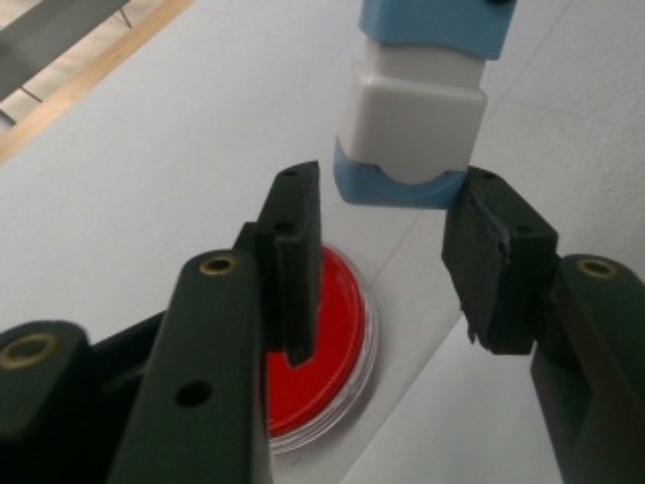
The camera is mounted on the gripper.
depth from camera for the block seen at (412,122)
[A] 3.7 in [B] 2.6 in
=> [A]
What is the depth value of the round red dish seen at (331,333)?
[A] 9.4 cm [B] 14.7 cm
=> [B]
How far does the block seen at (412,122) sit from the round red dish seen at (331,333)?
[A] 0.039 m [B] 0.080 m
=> [B]
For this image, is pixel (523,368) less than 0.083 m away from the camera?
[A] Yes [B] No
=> [B]
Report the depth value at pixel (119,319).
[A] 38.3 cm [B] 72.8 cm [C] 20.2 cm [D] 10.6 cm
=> [C]
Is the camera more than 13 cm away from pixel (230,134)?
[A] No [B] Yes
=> [B]
